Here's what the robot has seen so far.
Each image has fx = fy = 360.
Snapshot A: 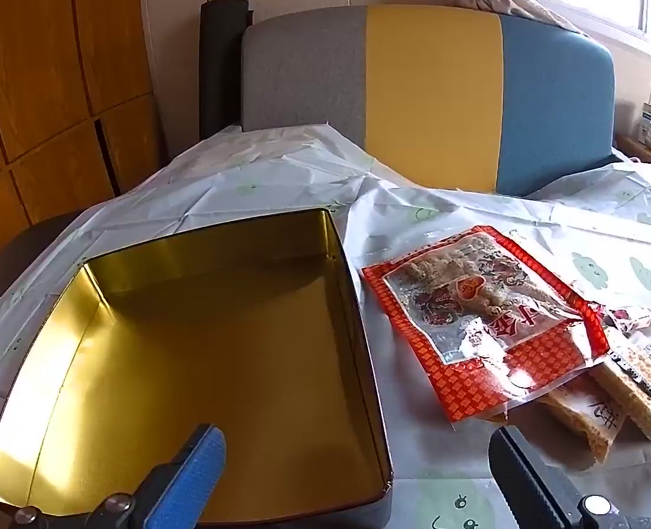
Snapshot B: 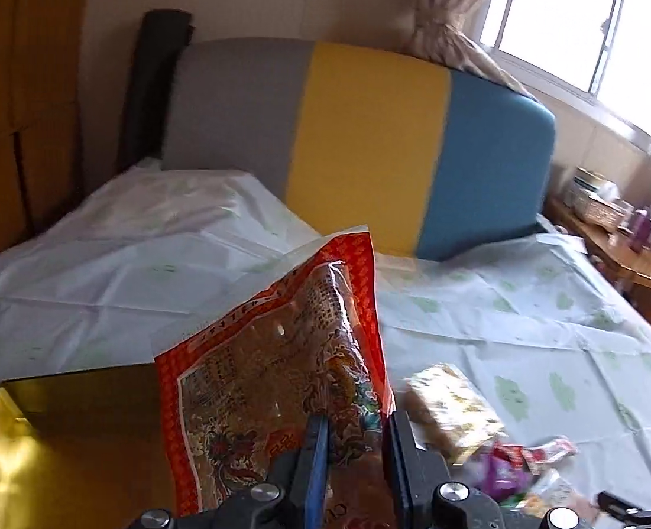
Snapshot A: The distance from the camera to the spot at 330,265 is 34.9 cm.
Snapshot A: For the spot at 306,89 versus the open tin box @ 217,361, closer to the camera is the open tin box @ 217,361.
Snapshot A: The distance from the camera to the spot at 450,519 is 15.0 cm.
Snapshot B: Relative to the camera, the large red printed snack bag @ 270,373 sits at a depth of 14.5 cm.
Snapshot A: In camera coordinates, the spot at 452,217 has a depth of 41.0 cm.
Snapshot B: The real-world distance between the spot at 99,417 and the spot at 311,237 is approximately 65.8 cm.
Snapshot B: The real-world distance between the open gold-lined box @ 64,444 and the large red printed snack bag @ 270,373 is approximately 27.0 cm.
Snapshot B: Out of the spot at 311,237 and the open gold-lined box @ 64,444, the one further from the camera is the spot at 311,237.
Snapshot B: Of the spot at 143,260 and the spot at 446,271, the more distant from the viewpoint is the spot at 446,271.
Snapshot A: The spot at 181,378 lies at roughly 25.6 cm from the camera.
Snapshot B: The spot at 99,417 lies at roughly 27.3 cm from the camera.
